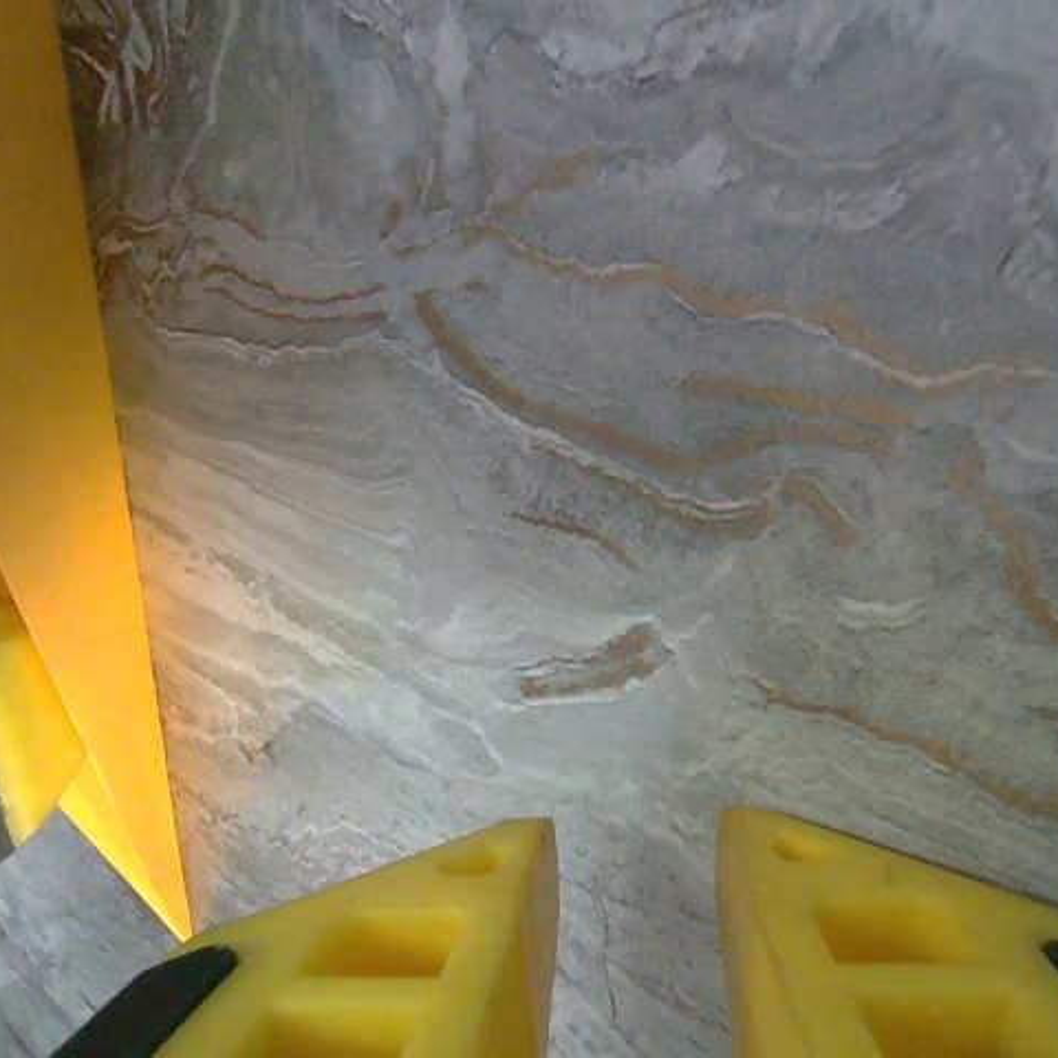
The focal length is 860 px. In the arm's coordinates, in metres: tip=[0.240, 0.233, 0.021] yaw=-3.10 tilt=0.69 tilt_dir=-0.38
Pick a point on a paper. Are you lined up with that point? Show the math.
Paper: at (20, 441)
Where the gripper would land if lowered straight down: (676, 827)
Error right in the image ≈ -0.108 m
Error up in the image ≈ 0.044 m
Image right, in the arm's axes = (cos(yaw), sin(yaw)) = (cos(-3.10), sin(-3.10)) = (-0.999, -0.042)
Image up, in the arm's axes = (-sin(yaw), cos(yaw)) = (0.042, -0.999)
Move = error right × image right + error up × image up = -0.108 × (-0.999, -0.042) + 0.044 × (0.042, -0.999) = (0.110, -0.039) m
Goal = tip + move = (0.240, 0.233) + (0.110, -0.039) = (0.350, 0.194) m
Distance to move = √(0.110² + (-0.039)²) = 0.117 m
Lined up (within 0.02 m)? 0.117 ≥ 0.02, so no
